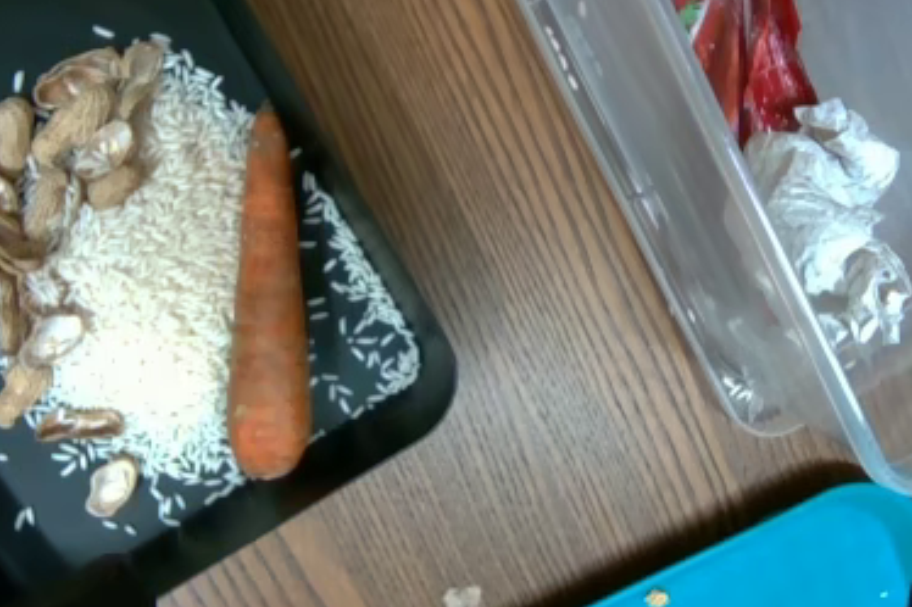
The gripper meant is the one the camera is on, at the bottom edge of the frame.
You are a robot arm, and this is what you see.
The distance separating the red wrapper from the fingertips is 256 millimetres.
